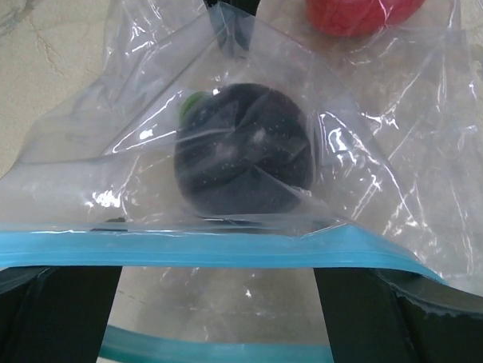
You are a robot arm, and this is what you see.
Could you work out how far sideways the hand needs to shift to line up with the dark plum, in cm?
1.1 to the right
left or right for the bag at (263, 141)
right
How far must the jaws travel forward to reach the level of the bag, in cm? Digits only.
3.0
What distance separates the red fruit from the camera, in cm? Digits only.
17.6
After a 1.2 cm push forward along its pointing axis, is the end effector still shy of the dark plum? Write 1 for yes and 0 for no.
1
